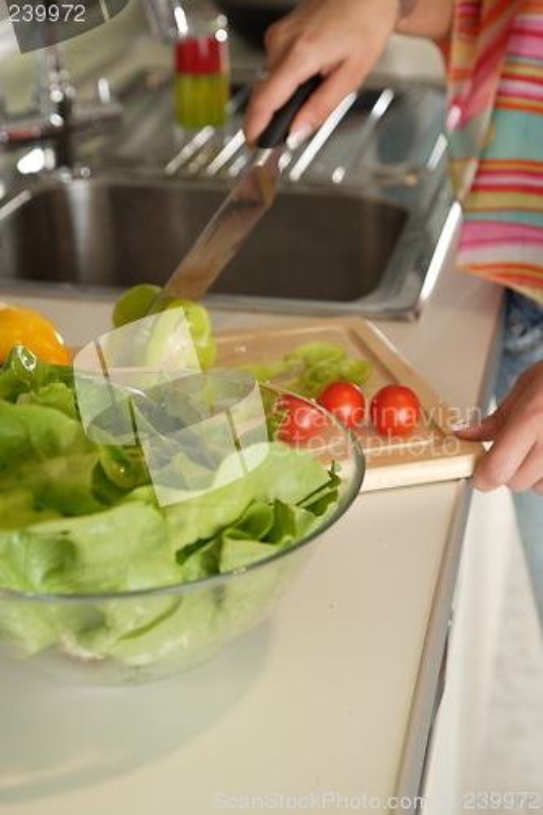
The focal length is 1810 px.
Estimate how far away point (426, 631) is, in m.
1.055
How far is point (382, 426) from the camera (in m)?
1.214
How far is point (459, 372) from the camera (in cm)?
133.0
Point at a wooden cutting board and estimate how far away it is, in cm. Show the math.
Location: (387, 369)
Endpoints: (217, 333), (468, 473)
Apparent size = √((468 − 217)² + (473 − 333)²) = 287 px
True size ≈ 19.5 cm
Depth = focal length × true size / apparent size = 1810 × 19.5 / 287 = 123.0 cm
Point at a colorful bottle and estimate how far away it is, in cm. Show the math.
Location: (203, 74)
Endpoints: (199, 129), (206, 15)
Apparent size = √((206 − 199)² + (129 − 15)²) = 114 px
True size ≈ 11.4 cm
Depth = focal length × true size / apparent size = 1810 × 11.4 / 114 = 181.0 cm
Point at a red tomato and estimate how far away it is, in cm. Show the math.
Location: (395, 409)
Endpoints: (384, 434), (405, 385)
Apparent size = √((405 − 384)² + (434 − 385)²) = 53 px
True size ≈ 3.6 cm
Depth = focal length × true size / apparent size = 1810 × 3.6 / 53 = 122.9 cm
